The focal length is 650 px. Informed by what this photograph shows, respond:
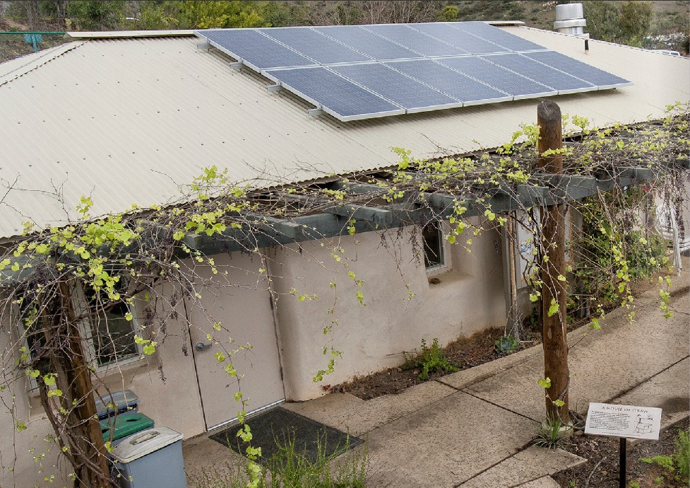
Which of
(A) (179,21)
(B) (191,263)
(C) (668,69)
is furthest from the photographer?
(A) (179,21)

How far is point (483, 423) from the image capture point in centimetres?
708

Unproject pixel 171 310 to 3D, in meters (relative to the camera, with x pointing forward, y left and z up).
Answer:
(4.30, 1.15, -0.44)

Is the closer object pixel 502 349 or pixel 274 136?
pixel 274 136

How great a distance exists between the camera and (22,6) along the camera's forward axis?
2600 centimetres

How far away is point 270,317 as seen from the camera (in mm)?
7770

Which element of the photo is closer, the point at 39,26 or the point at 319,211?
the point at 319,211

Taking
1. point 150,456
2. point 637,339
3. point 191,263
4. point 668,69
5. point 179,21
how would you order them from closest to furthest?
point 150,456, point 191,263, point 637,339, point 668,69, point 179,21

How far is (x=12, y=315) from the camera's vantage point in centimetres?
573

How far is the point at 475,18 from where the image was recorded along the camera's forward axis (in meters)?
34.2

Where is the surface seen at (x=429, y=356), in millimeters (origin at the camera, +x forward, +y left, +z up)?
(8703, -1136, -1500)

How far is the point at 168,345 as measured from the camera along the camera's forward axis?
6.91 m

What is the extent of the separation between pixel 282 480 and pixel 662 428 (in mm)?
3969

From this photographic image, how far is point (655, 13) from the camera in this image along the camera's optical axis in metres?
36.6

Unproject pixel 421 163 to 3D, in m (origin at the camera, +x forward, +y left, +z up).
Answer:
(5.88, -0.69, 0.73)

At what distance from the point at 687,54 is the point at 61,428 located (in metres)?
31.2

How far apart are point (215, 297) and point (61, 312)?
2.63m

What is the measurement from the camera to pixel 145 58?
8344mm

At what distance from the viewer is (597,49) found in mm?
13109

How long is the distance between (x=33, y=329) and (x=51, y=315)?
56.8 inches

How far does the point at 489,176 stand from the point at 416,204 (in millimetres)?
682

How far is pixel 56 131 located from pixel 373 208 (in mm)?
3487

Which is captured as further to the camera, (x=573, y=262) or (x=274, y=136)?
(x=573, y=262)
